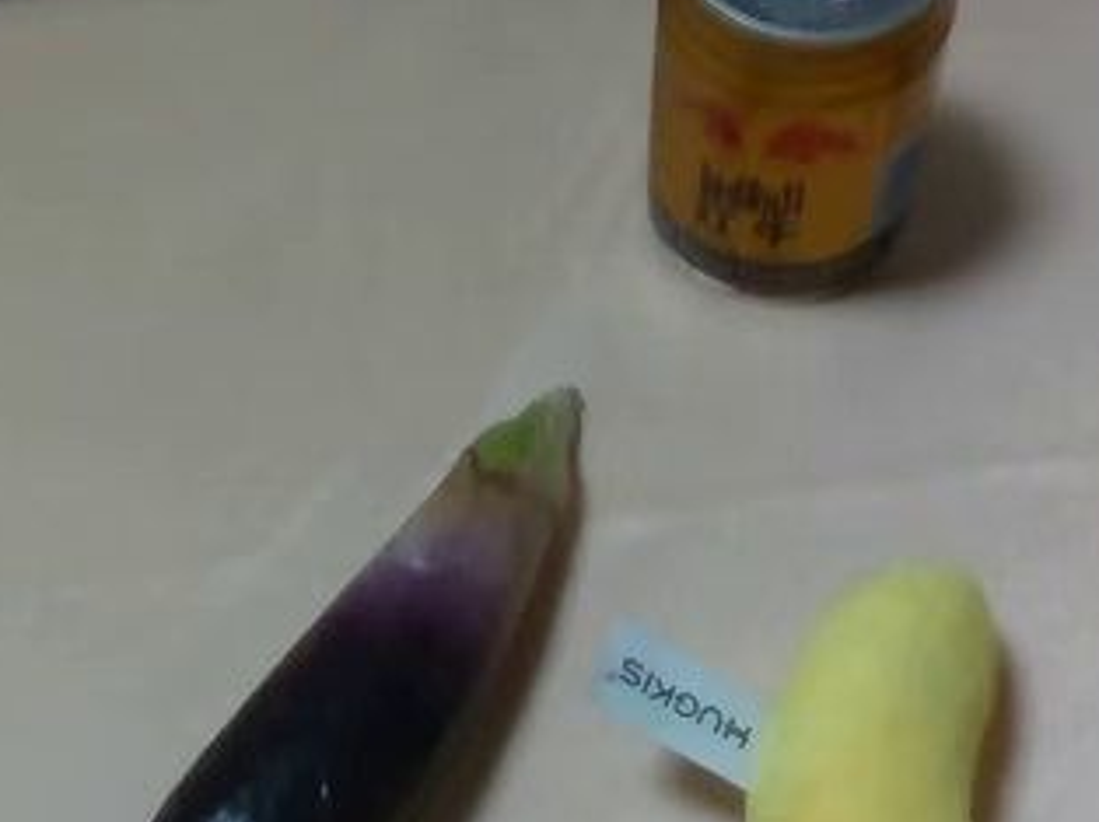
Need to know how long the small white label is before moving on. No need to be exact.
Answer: 0.03 m
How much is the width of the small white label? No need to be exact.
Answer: 0.02 m
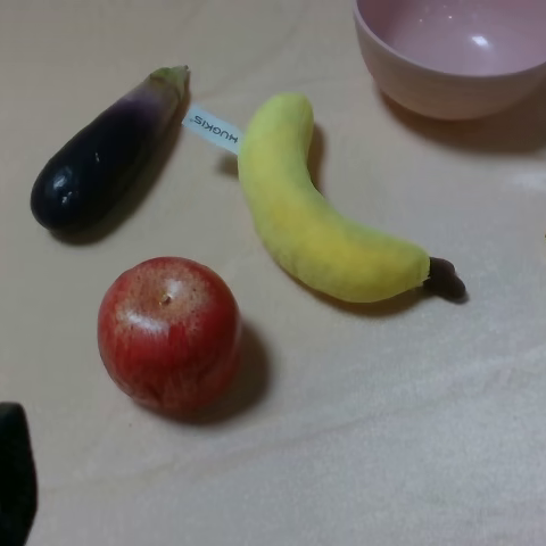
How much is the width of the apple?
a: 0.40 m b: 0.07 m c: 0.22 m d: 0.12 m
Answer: b
